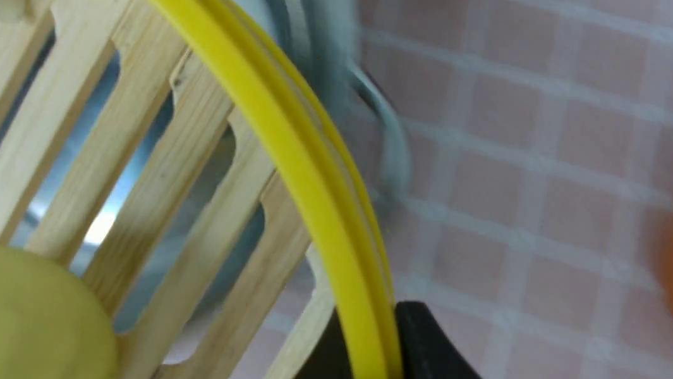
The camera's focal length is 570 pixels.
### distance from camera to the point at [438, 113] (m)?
0.305 metres

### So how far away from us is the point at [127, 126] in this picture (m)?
0.126 metres

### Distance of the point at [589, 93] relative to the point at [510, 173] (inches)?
2.3 inches

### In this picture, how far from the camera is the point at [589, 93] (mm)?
296 millimetres

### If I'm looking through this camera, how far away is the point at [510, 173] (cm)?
29.8 centimetres

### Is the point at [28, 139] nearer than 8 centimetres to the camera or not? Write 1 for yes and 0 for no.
0

